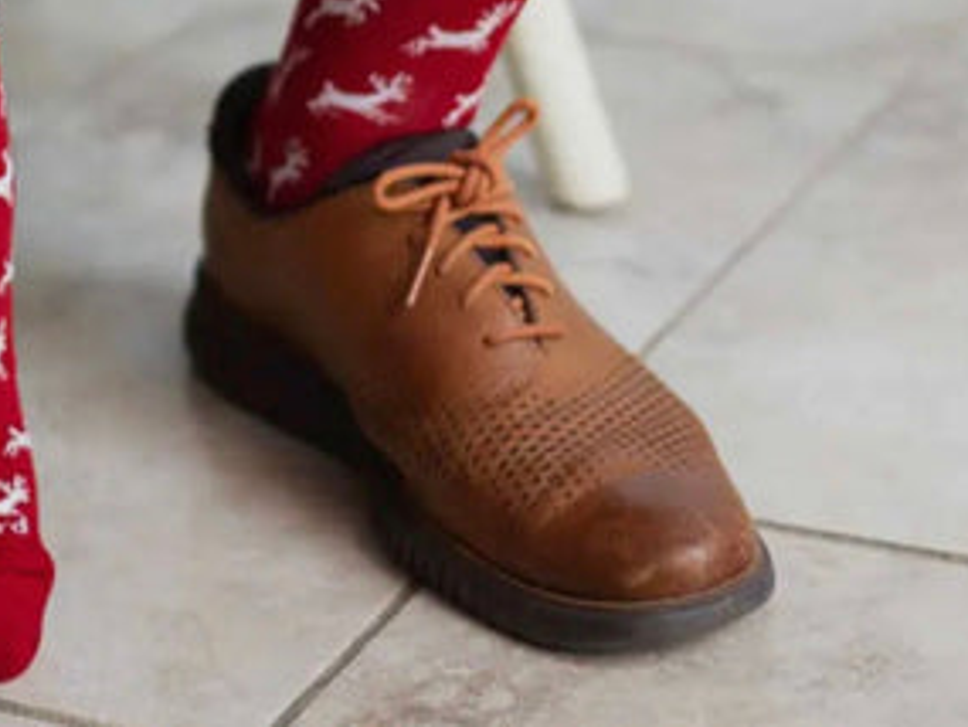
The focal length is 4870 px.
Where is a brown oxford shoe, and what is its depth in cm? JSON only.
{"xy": [467, 395], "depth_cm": 183.2}
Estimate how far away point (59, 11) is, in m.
2.48
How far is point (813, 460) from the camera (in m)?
1.91
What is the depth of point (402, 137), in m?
1.89
